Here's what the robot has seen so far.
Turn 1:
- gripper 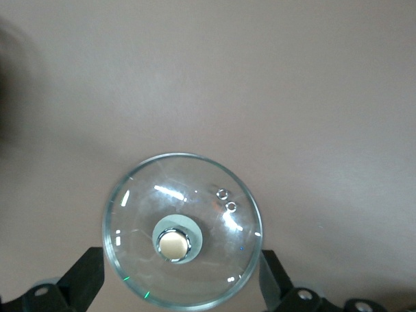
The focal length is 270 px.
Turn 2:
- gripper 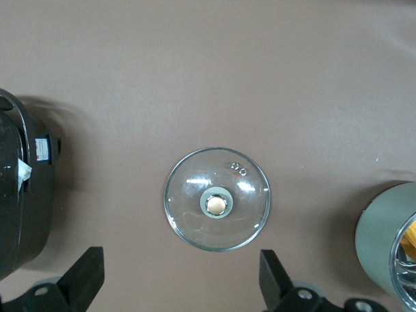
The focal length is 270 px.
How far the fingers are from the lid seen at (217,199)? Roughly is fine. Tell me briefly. Around 15 inches to the lid seen at (217,199).
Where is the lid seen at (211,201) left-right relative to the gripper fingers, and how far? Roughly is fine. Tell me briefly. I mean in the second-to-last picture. 1 inch right, approximately.
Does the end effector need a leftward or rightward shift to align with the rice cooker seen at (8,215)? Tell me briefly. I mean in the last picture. Should be left.
